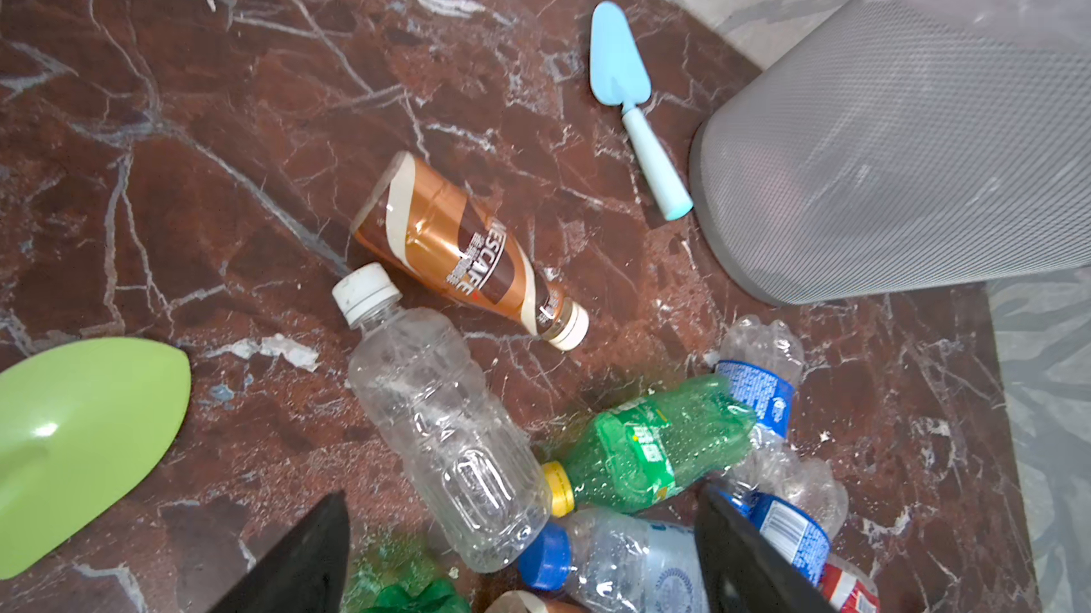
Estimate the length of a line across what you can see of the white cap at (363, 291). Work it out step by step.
Real size ≈ 3.0 cm
Edges: (339, 307), (388, 277)
Size in pixels = √((388 - 339)² + (307 - 277)²) = 57 px
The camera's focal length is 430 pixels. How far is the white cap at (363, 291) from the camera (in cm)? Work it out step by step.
Depth = focal length · real size / size in pixels = 430 · 3.0 / 57 = 22.6 cm
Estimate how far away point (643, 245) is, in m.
0.388
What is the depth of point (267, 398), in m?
0.241
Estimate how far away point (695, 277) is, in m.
0.407
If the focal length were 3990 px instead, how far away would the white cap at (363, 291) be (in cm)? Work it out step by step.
Depth = focal length · real size / size in pixels = 3990 · 3.0 / 57 = 210.0 cm
